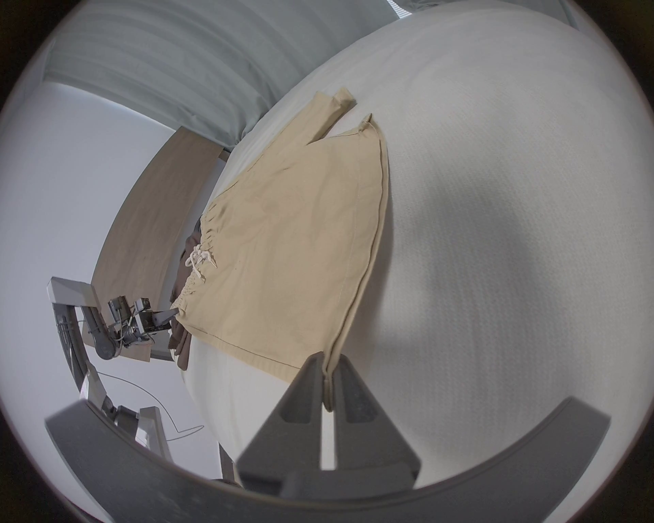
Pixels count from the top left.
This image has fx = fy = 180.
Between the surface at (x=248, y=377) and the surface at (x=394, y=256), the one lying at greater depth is the surface at (x=248, y=377).
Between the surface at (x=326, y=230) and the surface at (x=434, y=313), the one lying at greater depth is the surface at (x=326, y=230).
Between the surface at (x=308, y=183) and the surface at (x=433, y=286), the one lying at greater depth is the surface at (x=308, y=183).
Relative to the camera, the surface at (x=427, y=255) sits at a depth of 9.3 cm.
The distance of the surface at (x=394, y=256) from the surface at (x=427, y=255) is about 2.1 cm.
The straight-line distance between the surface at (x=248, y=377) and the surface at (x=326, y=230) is 18.5 cm.
